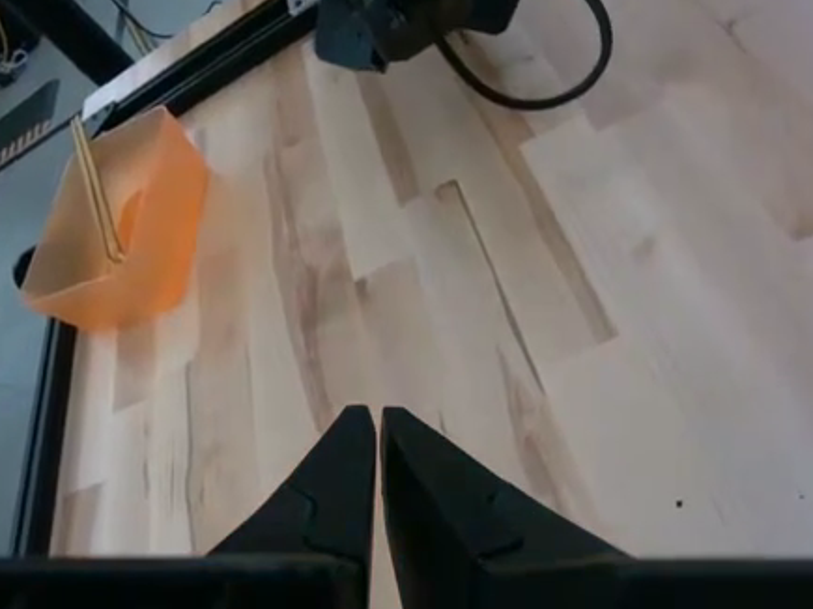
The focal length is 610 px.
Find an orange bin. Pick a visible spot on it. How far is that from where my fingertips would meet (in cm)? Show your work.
Where the fingertips would meet: at (377, 430), depth ≈ 11.0 cm
Orange bin: at (135, 262), depth ≈ 45.5 cm
Forward = object depth − fingertip depth = 45.5 − 11.0 = 34.5 cm
Right of the fingertips ≈ -15.0 cm
Down from the fingertips ≈ -6.6 cm
Total distance = √(forward² + right² + down²) = √(34.5² + (-15.0)² + (-6.6)²) = 38.2 cm
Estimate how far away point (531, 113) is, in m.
0.40
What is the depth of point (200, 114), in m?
0.63
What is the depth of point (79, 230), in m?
0.56
